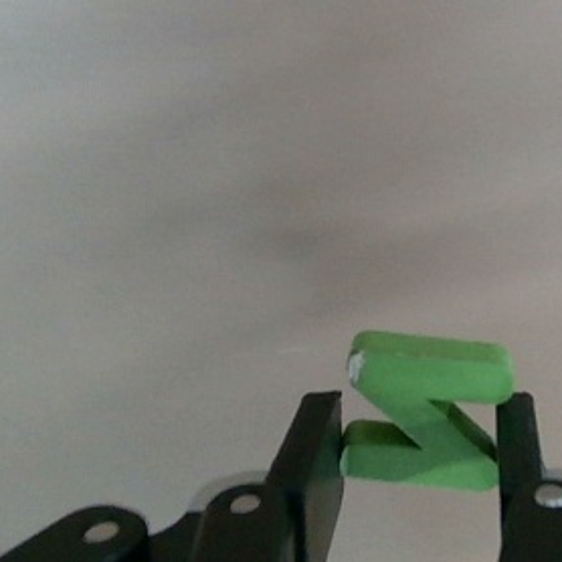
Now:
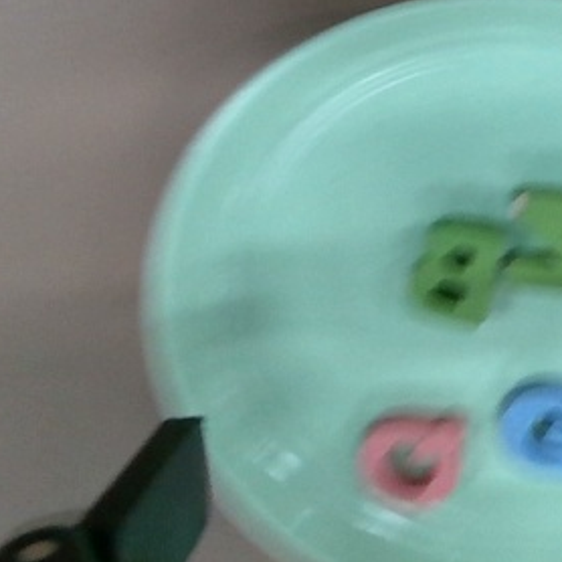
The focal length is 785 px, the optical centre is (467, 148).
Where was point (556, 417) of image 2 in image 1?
out of view
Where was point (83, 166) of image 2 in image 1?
out of view
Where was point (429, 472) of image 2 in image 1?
out of view
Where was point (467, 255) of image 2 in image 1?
out of view
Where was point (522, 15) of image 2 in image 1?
out of view
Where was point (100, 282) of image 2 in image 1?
out of view
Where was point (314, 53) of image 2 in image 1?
out of view
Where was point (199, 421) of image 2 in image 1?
on the gripper
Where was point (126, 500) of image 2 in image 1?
on the gripper
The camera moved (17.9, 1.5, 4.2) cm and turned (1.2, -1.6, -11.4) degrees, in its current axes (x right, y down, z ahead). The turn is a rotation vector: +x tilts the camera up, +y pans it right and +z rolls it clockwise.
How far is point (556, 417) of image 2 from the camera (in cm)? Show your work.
Match in image 1: out of view, so can't triangulate
Depth by eye ≈ 24.2 cm
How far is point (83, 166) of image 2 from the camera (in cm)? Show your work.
Match in image 1: out of view, so can't triangulate
Depth by eye ≈ 23.7 cm
